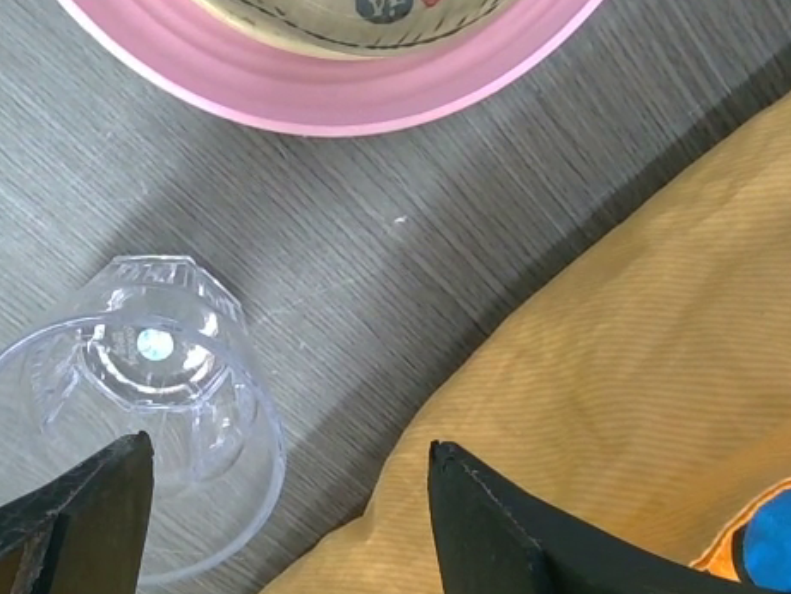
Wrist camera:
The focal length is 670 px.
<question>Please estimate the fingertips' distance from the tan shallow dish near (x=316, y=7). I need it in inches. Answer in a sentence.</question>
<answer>The straight-line distance between the gripper tips and the tan shallow dish is 5.3 inches.</answer>
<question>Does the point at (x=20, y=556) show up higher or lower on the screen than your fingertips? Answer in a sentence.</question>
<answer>In the picture, the point at (x=20, y=556) appears lower than the fingertips.</answer>
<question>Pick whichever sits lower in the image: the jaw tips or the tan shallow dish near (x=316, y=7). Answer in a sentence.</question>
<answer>The jaw tips are lower in the image.</answer>
